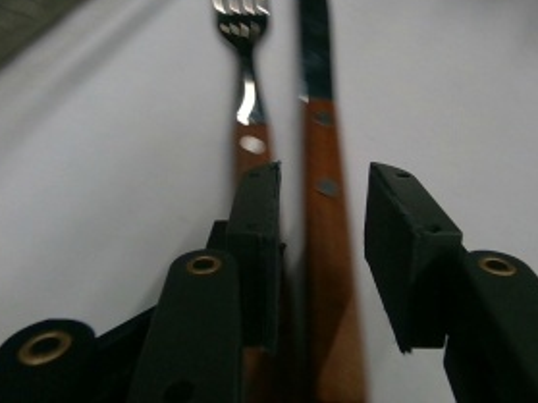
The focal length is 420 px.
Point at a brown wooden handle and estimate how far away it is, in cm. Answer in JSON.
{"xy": [251, 135], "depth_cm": 14.7}
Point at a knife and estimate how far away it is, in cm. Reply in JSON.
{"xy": [334, 330], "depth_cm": 9.6}
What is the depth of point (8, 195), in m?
0.13
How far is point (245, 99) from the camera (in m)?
0.16
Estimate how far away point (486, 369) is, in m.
0.06
